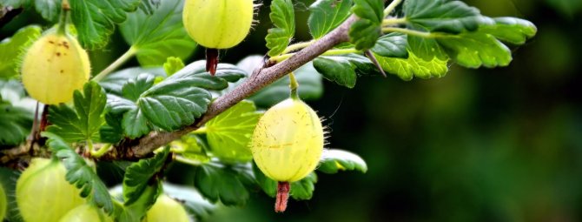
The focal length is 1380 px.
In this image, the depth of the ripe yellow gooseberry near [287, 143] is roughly 0.353m.
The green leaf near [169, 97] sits 0.372m from the camera.
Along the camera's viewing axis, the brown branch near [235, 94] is 0.353m out.
